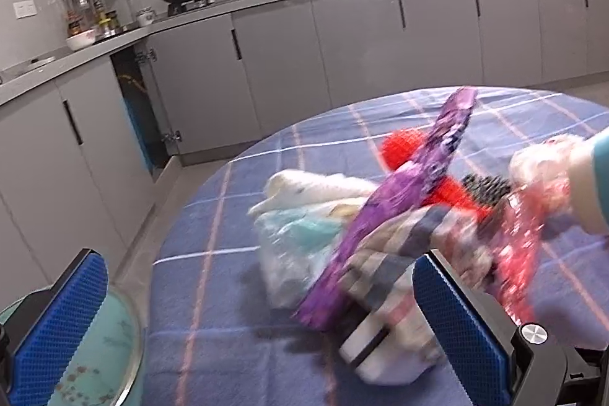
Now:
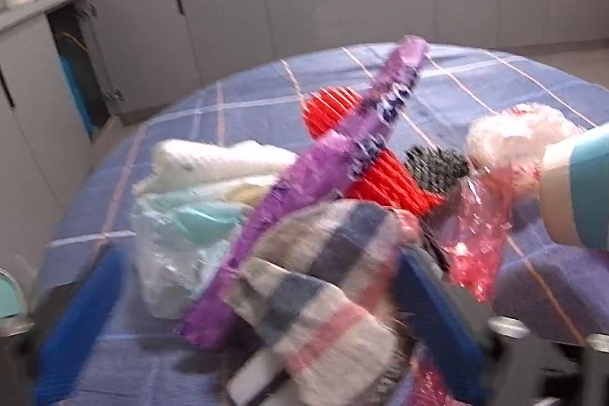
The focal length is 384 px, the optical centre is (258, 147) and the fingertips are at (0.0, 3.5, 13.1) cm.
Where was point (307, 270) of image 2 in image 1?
[399, 252]
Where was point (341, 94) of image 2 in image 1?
[410, 133]
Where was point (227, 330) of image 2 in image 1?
[334, 311]
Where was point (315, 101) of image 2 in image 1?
[388, 139]
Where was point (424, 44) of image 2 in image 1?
[475, 89]
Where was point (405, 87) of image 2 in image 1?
[461, 126]
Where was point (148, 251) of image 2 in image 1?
[269, 256]
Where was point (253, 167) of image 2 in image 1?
[346, 191]
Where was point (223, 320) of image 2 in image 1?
[331, 304]
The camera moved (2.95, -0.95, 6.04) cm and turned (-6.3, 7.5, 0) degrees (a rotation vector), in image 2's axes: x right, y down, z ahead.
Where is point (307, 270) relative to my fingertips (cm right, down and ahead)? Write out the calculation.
In image 1: (399, 252)
Lens distortion: too large to triangulate
Depth ≈ 12.0 cm
Right of the camera ≈ 1.6 cm
Down from the camera ≈ 4.0 cm
Offset = (right, down, depth) - fingertips = (1.6, 4.0, 12.0) - (0.0, 3.5, 13.1) = (1.6, 0.5, -1.1) cm
Between the fingers? yes
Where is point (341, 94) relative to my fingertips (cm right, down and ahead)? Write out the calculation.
In image 1: (410, 133)
Lens distortion: too large to triangulate
Depth ≈ 24.0 cm
Right of the camera = (x - centre x) * depth / focal length = (341 - 258) * 24.0 / 384 = 5.2 cm
Down from the camera = (y - centre y) * depth / focal length = (94 - 147) * 24.0 / 384 = -3.3 cm
Offset = (right, down, depth) - fingertips = (5.2, -3.3, 24.0) - (0.0, 3.5, 13.1) = (5.2, -6.8, 10.9) cm
Between the fingers? no
